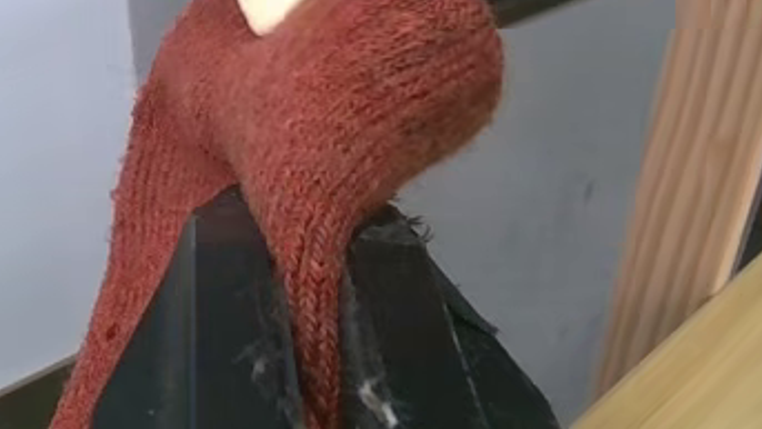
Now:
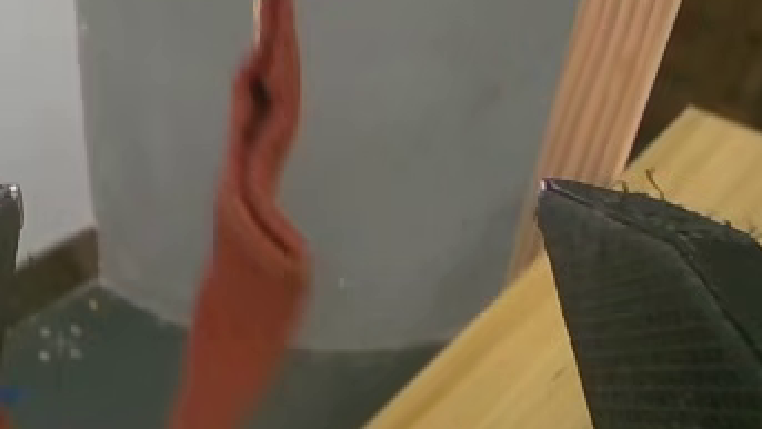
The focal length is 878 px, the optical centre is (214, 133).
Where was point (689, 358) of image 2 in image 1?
on the gripper
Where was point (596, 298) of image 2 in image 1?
on the gripper
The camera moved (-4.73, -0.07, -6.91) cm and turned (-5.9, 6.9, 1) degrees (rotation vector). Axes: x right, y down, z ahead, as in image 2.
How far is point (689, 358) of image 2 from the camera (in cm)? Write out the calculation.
Same point in image 1: it moves with the camera, so can't triangulate
Estimated depth: about 7.3 cm
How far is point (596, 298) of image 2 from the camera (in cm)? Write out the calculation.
Same point in image 1: it moves with the camera, so can't triangulate
Estimated depth: about 9.1 cm
